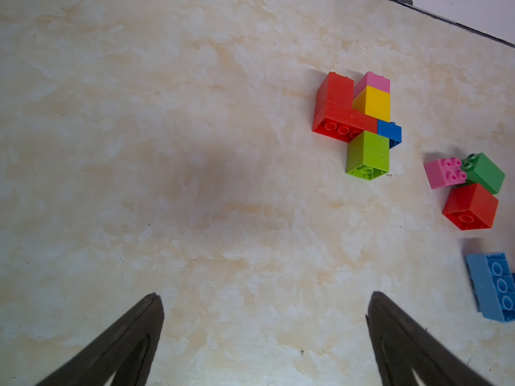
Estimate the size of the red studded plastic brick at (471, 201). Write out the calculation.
True span ≈ 5.5 cm
Opposite edges: (464, 230), (476, 183)
Apparent span = √((476 − 464)² + (230 − 183)²) = 49 px
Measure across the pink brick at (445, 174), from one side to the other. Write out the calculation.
True span ≈ 3.1 cm
Opposite edges: (442, 159), (448, 185)
Apparent span = √((448 − 442)² + (185 − 159)²) = 27 px
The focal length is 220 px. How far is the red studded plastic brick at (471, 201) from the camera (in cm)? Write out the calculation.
Distance = focal length × true span / apparent span = 220 × 5.5 / 49 = 24.7 cm
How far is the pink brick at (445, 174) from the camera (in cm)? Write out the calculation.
Distance = focal length × true span / apparent span = 220 × 3.1 / 27 = 25.3 cm
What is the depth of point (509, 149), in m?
0.327
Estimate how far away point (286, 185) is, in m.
0.234
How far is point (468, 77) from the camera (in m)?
0.349
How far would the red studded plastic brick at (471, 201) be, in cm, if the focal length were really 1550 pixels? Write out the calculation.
Distance = focal length × true span / apparent span = 1550 × 5.5 / 49 = 174.0 cm
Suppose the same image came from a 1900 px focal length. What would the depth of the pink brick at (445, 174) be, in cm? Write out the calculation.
Distance = focal length × true span / apparent span = 1900 × 3.1 / 27 = 218.1 cm
